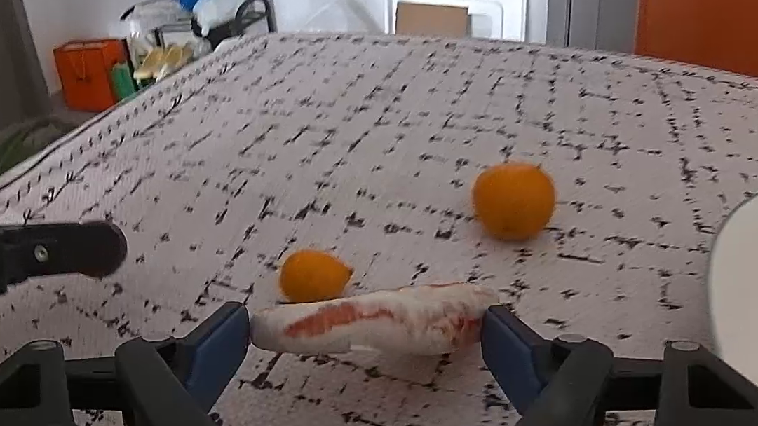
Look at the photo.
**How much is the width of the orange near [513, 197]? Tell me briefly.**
To fit around the orange near [513, 197], the fingers should spread 0.037 m.

